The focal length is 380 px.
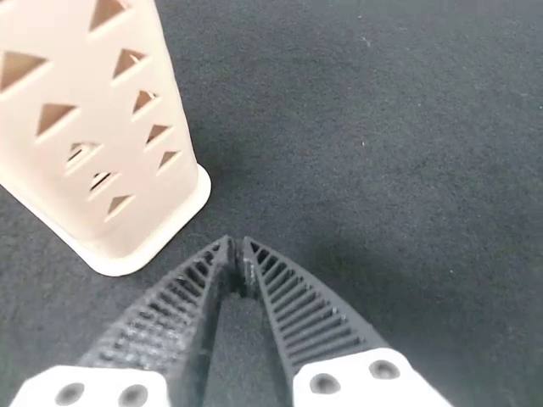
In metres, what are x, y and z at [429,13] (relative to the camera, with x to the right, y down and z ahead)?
(0.110, -0.124, 0.261)

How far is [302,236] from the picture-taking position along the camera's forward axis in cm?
18.2

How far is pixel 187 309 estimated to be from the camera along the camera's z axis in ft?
0.312

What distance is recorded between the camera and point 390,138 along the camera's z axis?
0.209 m

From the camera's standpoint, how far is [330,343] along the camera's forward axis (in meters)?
0.086

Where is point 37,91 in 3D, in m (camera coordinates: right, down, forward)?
(-0.056, -0.026, 0.094)

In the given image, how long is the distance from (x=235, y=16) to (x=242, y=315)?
199 millimetres

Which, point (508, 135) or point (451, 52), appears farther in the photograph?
point (451, 52)

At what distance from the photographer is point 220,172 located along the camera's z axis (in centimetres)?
20.0

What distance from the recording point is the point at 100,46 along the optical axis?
101 mm

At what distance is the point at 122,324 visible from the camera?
0.297 feet

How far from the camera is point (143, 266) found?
176 mm

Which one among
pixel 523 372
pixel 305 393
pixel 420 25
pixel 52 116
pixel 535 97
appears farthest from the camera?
pixel 420 25

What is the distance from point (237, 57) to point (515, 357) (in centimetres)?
21.2

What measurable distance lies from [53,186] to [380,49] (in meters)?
0.207

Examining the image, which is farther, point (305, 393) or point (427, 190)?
point (427, 190)

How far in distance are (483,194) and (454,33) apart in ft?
0.398

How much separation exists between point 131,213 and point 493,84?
21.5 cm

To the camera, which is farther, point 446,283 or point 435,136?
point 435,136

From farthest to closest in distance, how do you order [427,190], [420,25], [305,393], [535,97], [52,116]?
[420,25] → [535,97] → [427,190] → [52,116] → [305,393]

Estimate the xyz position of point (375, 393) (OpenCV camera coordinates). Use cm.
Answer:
(2.1, 3.7, 7.3)

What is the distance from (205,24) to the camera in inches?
10.19
